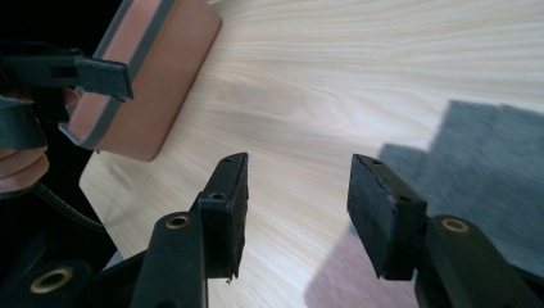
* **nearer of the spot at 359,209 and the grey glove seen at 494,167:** spot at 359,209
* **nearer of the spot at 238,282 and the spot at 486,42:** spot at 486,42
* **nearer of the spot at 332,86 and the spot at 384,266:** spot at 384,266
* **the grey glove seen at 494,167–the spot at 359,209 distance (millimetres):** 105
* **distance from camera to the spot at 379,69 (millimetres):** 220
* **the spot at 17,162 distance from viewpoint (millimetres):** 194
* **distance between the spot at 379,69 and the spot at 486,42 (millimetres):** 68
